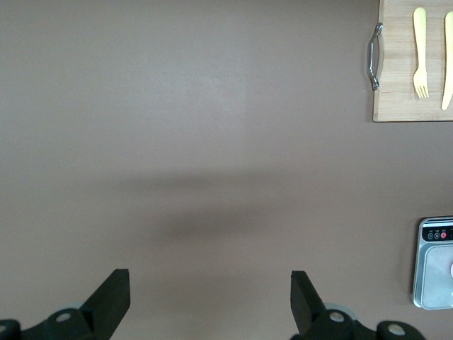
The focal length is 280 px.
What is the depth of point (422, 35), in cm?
49.9
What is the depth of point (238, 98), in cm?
49.7
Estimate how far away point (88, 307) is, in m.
0.115
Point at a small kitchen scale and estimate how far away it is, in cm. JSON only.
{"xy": [433, 278], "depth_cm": 56.7}
